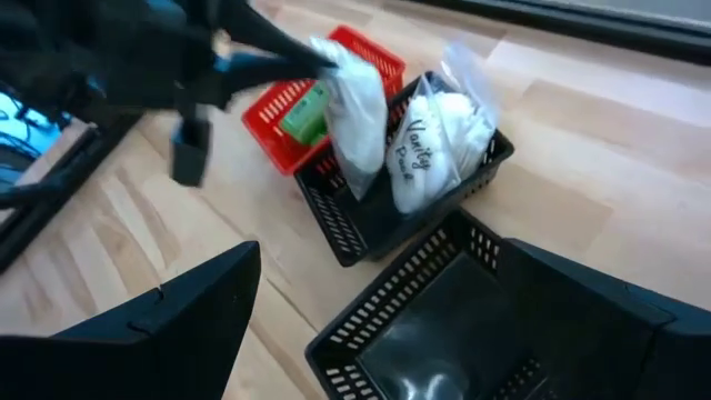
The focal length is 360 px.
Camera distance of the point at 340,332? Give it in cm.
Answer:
26.6 centimetres
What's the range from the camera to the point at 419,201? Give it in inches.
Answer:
11.3 inches
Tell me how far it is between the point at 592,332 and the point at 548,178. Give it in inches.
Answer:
10.0 inches
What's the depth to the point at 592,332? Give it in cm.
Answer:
7.2 centimetres
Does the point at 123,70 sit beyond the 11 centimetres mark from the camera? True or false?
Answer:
True
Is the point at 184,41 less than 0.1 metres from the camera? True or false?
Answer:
False
